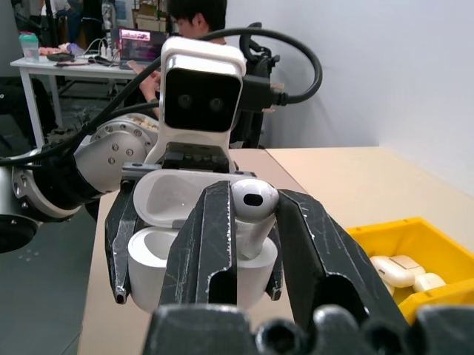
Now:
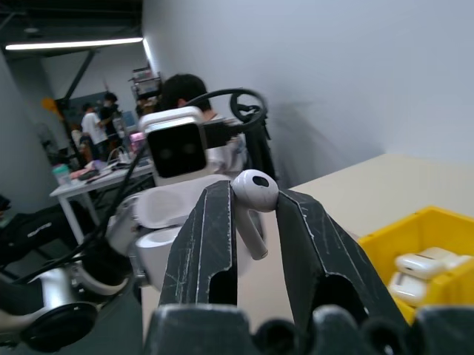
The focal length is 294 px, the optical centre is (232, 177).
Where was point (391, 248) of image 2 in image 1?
[370, 247]
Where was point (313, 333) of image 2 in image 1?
on the gripper
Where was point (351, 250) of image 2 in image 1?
on the gripper
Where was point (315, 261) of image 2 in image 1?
on the gripper
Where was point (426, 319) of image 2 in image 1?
on the gripper
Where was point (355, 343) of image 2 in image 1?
on the gripper
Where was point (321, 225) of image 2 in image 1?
on the gripper
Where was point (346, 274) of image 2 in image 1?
on the gripper
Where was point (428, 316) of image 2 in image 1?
on the gripper
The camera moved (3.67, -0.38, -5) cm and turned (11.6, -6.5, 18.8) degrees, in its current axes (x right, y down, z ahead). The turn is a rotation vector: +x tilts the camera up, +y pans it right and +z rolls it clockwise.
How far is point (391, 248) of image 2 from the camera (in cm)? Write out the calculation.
In image 1: (370, 247)
Lens distortion: small
With the camera's turn undone = (370, 247) rotated by (-11.6, 6.5, -18.8) degrees = (450, 258)
Disparity in x = 450 - 391 = 59 px
Pixels from centre = 450 - 232 = 218 px
Depth = (focal length × move right - pixels from centre × move ahead) / disparity = (294 × 3.67 - 218 × (-5)) / 59 = (1078.98 - (-1090)) / 59 = 2168.98 / 59 = 36.8 cm
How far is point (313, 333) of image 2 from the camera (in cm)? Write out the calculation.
In image 1: it moves with the camera, so can't triangulate
Estimated depth ≈ 5.0 cm
